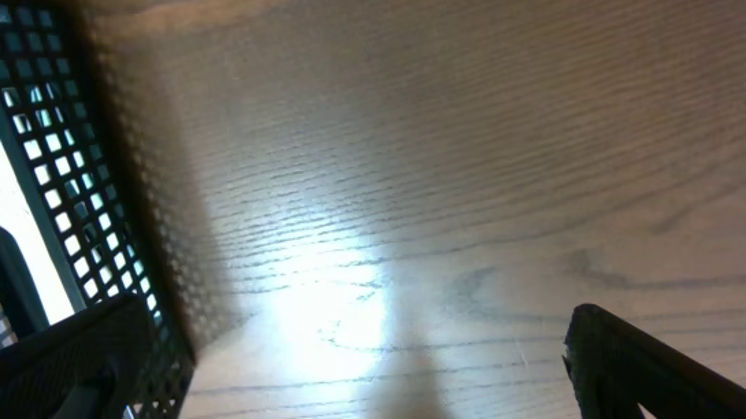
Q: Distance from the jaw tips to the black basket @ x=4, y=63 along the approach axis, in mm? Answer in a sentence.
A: The approach-axis offset between the TCP and the black basket @ x=4, y=63 is 120 millimetres.
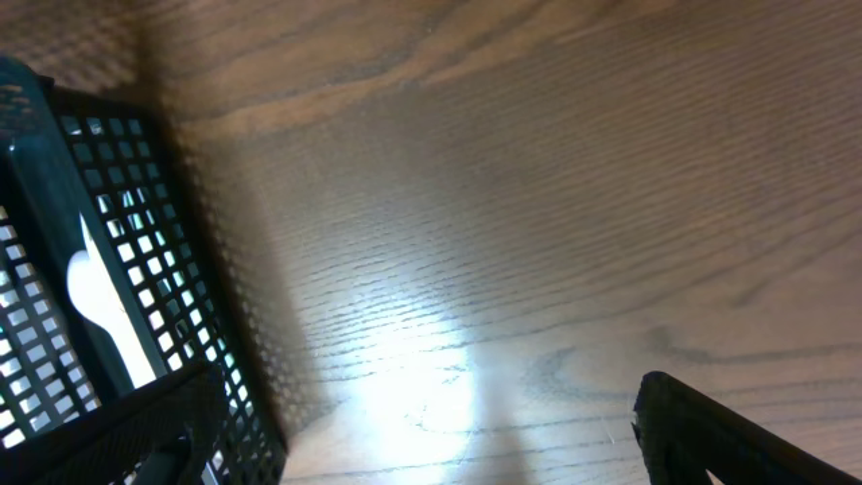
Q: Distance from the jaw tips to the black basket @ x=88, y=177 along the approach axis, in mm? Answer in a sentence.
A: The approach-axis offset between the TCP and the black basket @ x=88, y=177 is 113 millimetres.
